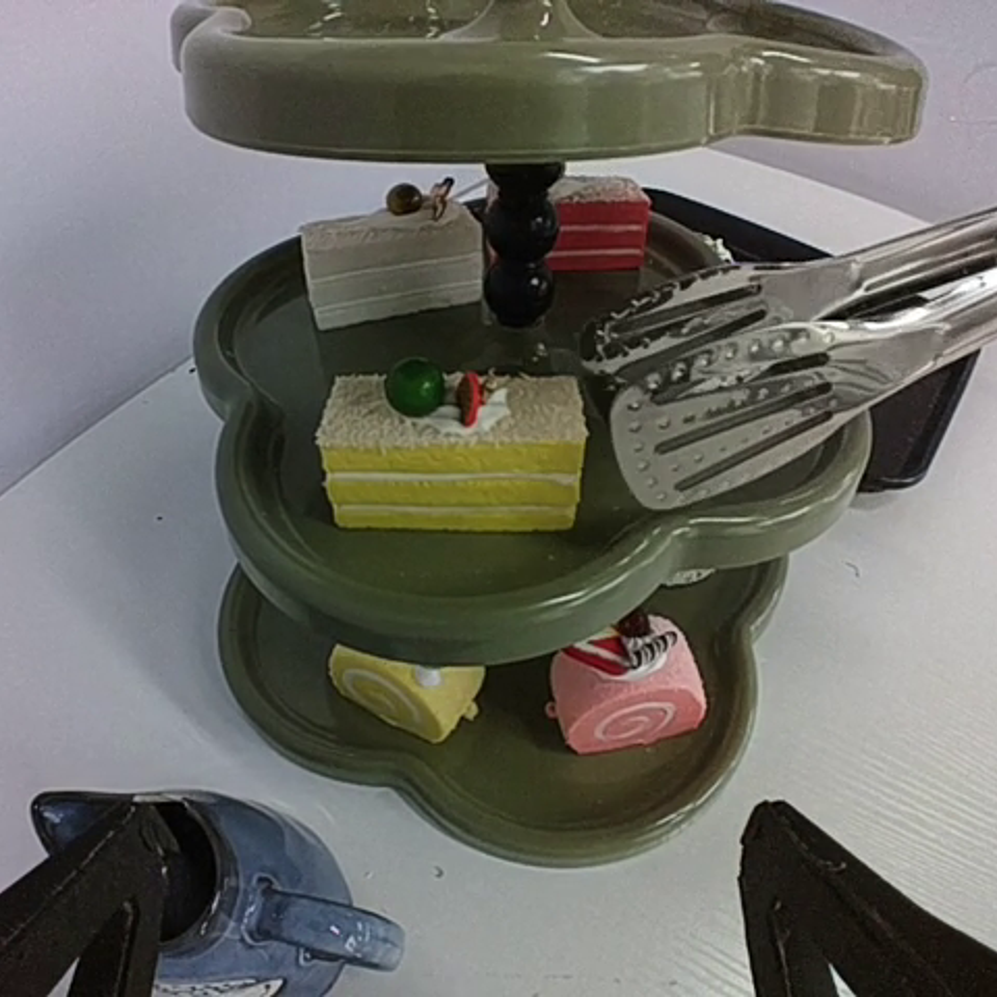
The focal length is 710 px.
Compared with the yellow slice at <437, 499>, the red slice at <599, 223> is, in distance from the camera, farther.
If the pink roll at <626, 692> were picked up and set down at the beige slice at <391, 262>, it would have traveled across the image to the left.
In this photo, the way the yellow slice at <437, 499> must go, left or right, to reach the red slice at <599, 223> is right.
Which way the yellow roll at <403, 692> moves to reach the red slice at <599, 223>, left or right in the image: right.
best vertical move in the frame to get away from the beige slice at <391, 262>: down
